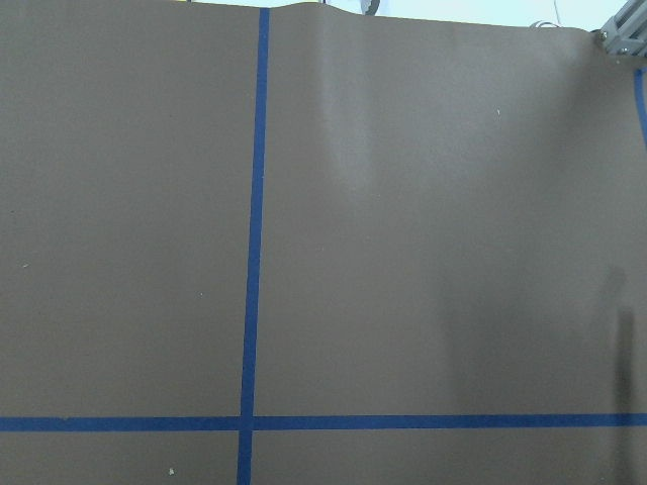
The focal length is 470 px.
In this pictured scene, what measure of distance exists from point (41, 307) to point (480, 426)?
364 millimetres

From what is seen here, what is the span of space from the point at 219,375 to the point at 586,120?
1.428 ft

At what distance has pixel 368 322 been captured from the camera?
1.297 feet

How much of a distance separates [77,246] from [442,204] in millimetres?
321

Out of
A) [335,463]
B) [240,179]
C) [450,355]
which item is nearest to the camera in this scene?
[335,463]

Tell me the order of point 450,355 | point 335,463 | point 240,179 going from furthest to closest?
point 240,179, point 450,355, point 335,463

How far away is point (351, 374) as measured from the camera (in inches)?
15.00

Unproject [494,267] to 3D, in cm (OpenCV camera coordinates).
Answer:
(15.4, 2.1, 42.2)

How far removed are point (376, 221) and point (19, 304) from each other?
0.30 metres

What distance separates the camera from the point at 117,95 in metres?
0.43

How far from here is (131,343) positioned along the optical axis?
37.1cm

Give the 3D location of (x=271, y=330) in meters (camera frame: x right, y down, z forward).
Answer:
(-0.043, 0.071, 0.385)

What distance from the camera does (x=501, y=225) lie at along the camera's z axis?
43.5 centimetres

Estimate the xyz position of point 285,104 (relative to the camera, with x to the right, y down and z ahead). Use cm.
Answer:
(-3.6, -13.4, 45.1)

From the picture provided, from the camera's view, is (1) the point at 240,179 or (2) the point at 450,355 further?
(1) the point at 240,179

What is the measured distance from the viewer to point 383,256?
0.41m

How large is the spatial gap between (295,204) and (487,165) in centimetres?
19.1

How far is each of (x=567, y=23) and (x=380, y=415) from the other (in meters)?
0.60

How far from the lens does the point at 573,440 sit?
0.38m

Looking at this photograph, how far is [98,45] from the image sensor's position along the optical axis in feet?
1.48

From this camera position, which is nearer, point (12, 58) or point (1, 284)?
point (1, 284)

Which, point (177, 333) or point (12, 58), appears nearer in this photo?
point (177, 333)

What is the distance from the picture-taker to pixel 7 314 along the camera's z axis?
0.37 m
